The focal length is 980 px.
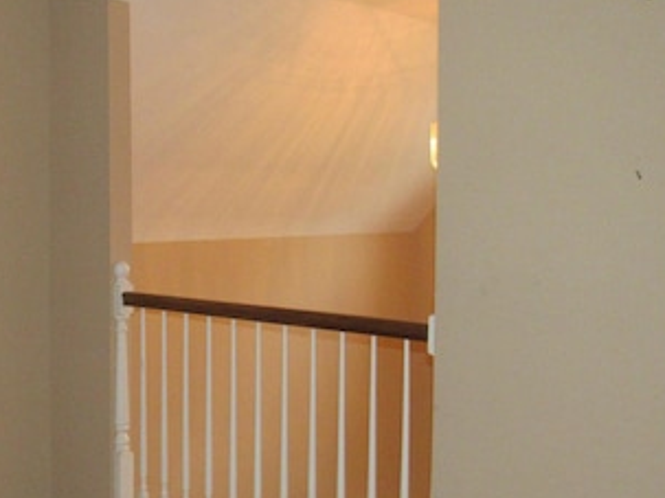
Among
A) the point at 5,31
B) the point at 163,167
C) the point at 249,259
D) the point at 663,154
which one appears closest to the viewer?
the point at 663,154

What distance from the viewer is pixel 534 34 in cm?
257

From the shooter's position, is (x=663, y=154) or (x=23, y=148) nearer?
(x=663, y=154)

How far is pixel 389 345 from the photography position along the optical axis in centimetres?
565

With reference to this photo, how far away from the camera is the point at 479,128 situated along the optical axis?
2671 mm

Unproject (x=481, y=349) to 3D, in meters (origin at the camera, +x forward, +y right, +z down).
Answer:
(2.68, 0.39, 0.27)

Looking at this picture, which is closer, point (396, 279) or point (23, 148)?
point (23, 148)

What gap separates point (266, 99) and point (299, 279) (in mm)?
1417

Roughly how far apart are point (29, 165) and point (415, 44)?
2090mm

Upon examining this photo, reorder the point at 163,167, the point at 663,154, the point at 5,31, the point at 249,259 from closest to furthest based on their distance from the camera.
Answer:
the point at 663,154 < the point at 5,31 < the point at 163,167 < the point at 249,259

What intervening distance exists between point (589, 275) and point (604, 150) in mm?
304

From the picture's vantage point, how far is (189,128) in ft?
14.2

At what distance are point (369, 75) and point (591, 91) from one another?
8.06 feet

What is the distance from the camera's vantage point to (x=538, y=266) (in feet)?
8.44

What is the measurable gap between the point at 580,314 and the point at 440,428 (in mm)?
518

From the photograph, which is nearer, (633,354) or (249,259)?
(633,354)

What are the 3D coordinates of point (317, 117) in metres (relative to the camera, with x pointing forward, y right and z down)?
(4.86, -0.08, -0.65)

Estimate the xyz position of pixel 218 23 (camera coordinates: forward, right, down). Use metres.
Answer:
(3.95, -0.47, -0.92)

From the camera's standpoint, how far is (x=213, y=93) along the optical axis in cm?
427

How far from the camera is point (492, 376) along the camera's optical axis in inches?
105

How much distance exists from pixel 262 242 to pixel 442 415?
277 centimetres

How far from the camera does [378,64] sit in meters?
4.84

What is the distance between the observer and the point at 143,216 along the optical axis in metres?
4.63
